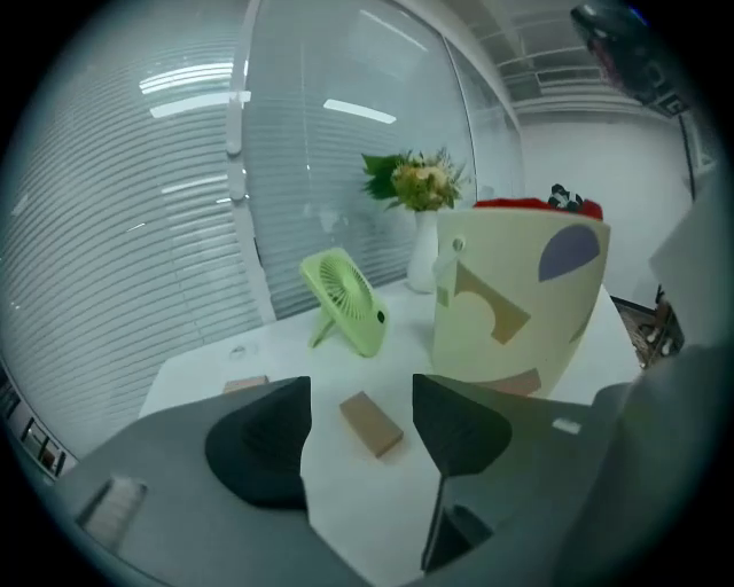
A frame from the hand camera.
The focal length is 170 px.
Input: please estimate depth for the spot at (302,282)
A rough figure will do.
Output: Roughly 16 inches from the viewpoint.
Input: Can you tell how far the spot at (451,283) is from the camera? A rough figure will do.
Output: 6 inches.
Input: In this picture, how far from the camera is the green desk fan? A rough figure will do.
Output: I'd estimate 9 inches.
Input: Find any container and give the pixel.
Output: (516,310)
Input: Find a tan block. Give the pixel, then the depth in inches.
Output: (371,423), 5 inches
